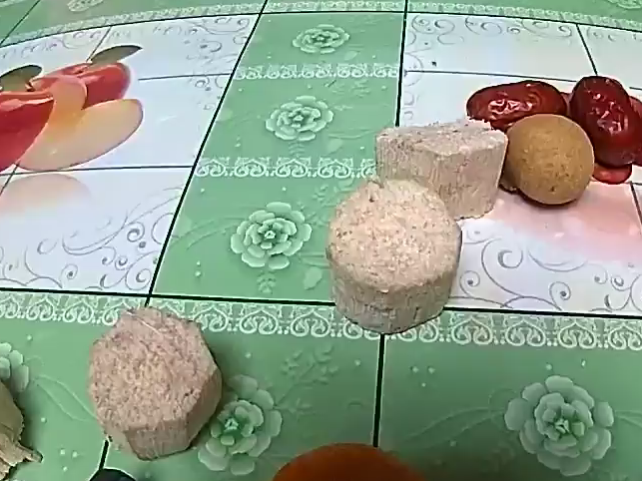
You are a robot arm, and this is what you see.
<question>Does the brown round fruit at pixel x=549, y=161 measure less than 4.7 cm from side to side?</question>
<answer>Yes.</answer>
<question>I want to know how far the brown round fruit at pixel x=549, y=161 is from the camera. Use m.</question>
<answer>0.148 m.</answer>
